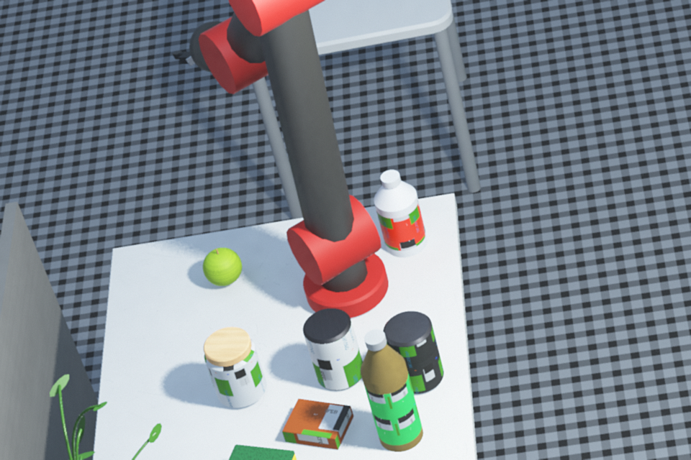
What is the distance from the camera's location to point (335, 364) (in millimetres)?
3288

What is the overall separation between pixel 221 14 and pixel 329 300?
201.4 cm

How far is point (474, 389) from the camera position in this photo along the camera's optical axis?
4241 millimetres

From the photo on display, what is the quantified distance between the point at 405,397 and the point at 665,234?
56.34 inches

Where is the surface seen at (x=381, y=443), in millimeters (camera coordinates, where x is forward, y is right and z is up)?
(3233, 52, -314)

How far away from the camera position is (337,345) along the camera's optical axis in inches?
128.53

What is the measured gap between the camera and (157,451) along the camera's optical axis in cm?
331.3

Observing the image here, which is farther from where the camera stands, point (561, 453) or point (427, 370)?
point (561, 453)

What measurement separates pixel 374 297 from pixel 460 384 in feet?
0.747

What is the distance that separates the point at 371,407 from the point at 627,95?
5.912ft

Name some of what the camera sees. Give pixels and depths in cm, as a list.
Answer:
- bottle (390, 394): 313.3 cm
- can (416, 348): 322.5 cm

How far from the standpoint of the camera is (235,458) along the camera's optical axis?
3.218 m

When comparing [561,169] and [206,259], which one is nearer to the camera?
[206,259]

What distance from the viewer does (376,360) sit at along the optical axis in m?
3.109

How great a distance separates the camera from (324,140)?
3.217m

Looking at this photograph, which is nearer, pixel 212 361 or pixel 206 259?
pixel 212 361

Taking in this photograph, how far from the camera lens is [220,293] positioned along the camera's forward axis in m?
3.543

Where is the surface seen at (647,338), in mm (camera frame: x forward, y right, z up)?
(4247, 581, -210)
